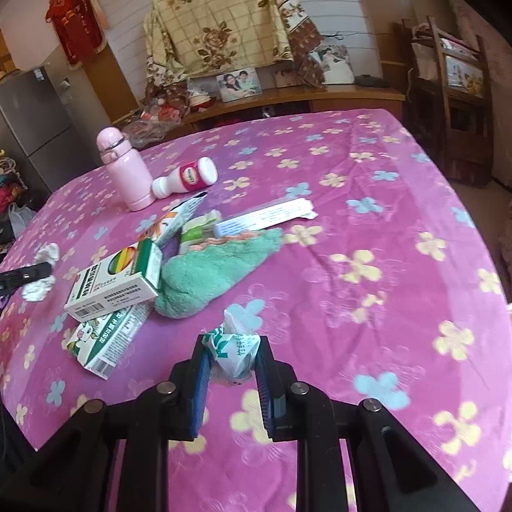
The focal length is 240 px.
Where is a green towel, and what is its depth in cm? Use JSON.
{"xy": [214, 272], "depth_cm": 20.6}
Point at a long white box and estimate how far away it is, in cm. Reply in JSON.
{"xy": [265, 217], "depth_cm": 23.0}
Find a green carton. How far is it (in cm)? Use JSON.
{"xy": [107, 337], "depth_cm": 20.4}
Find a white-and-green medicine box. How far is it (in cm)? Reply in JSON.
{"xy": [115, 282], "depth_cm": 18.8}
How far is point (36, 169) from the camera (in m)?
1.16
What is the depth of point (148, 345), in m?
0.22
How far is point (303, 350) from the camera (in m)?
0.17
